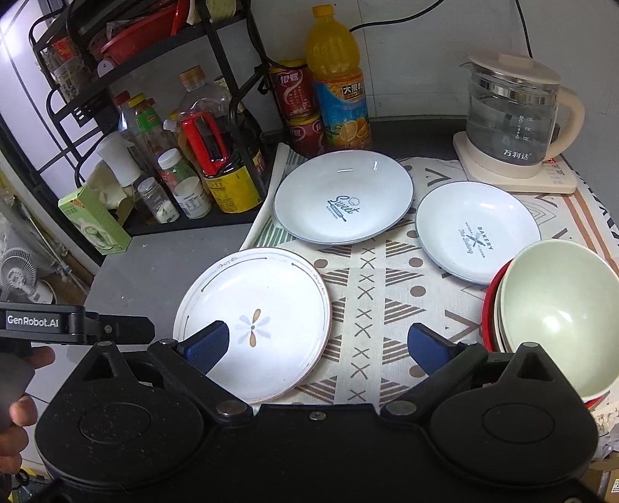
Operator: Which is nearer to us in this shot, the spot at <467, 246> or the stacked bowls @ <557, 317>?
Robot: the stacked bowls @ <557, 317>
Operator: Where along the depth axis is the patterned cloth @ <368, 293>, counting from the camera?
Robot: 32.7 centimetres
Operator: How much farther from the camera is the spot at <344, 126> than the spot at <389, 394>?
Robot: 17.1 centimetres
